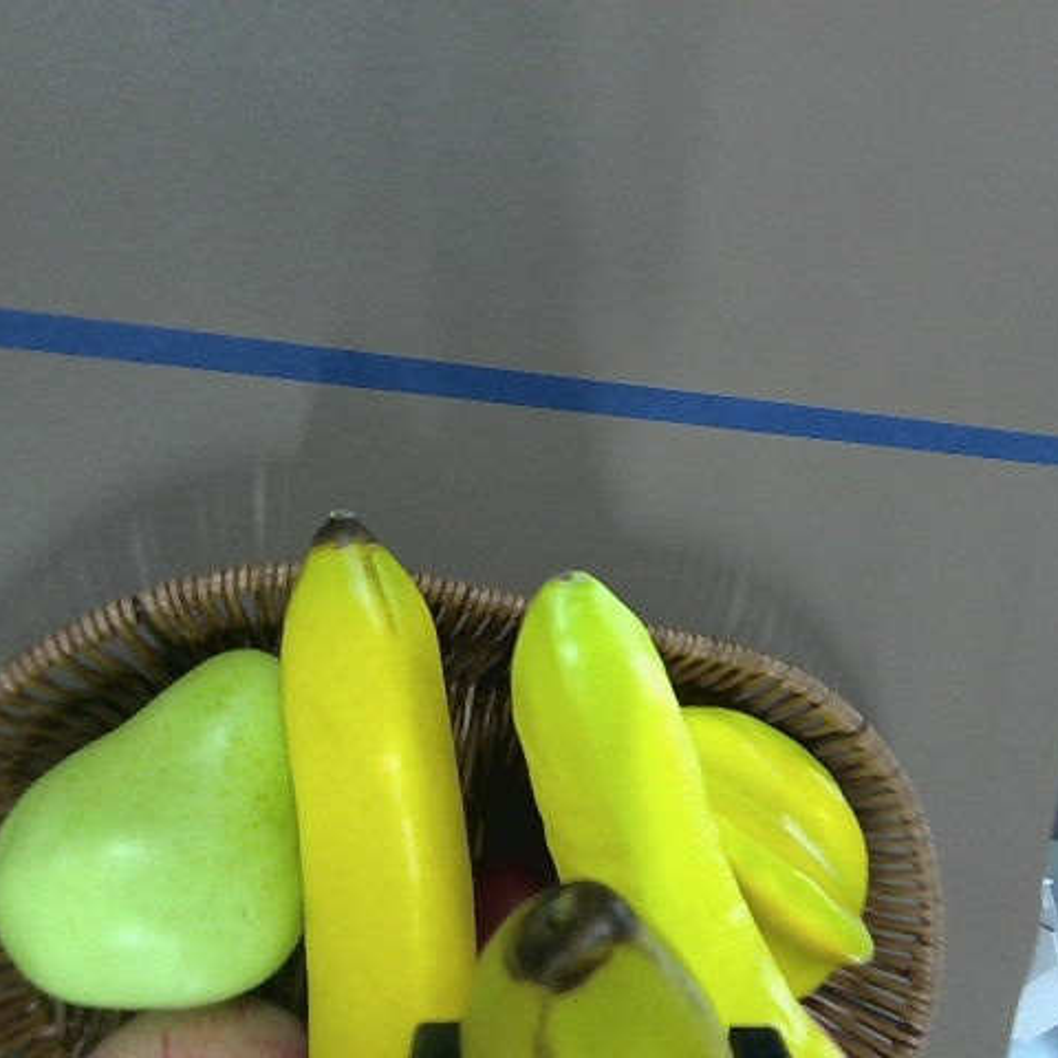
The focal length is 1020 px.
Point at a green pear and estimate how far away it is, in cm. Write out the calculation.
Location: (142, 876)
Edge pixels: (126, 721), (157, 1008)
Size in the image = √((157 − 126)² + (1008 − 721)²) = 289 px
Real size ≈ 6.6 cm
Depth = focal length × real size ÷ size in the image = 1020 × 6.6 ÷ 289 = 23.3 cm
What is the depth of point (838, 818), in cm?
30.0
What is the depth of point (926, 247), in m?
0.33
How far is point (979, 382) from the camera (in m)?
0.34
